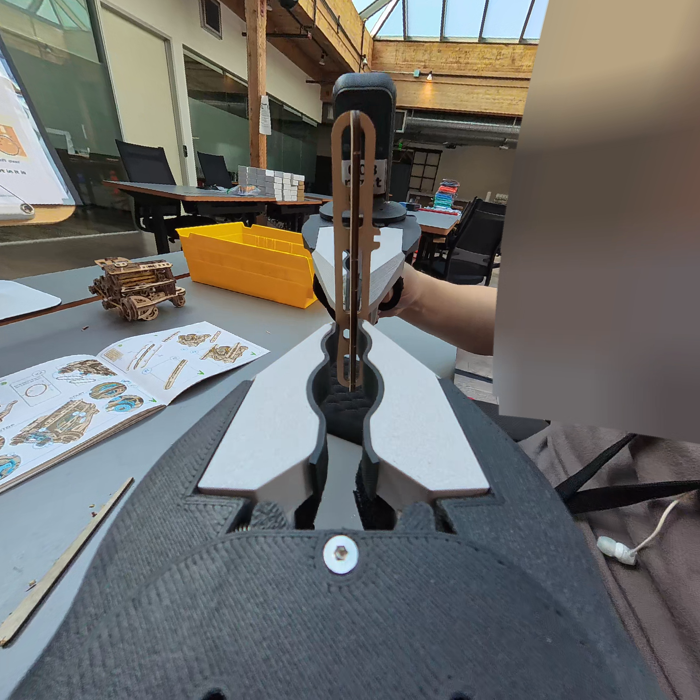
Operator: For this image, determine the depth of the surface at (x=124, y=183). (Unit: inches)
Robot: 86.0 in.
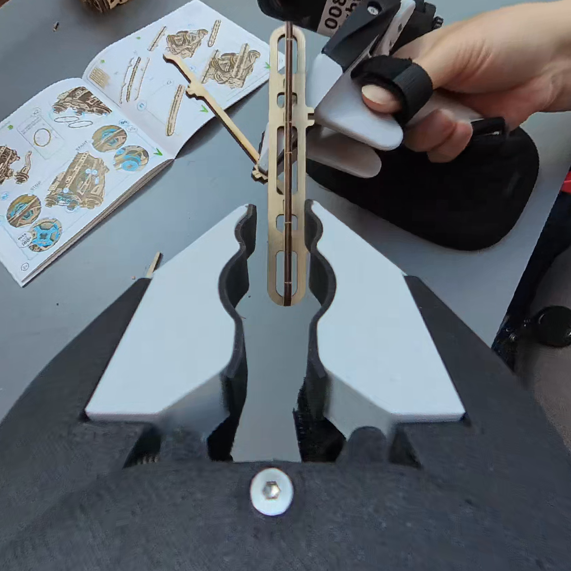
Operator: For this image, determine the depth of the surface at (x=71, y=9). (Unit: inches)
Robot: 13.9 in.
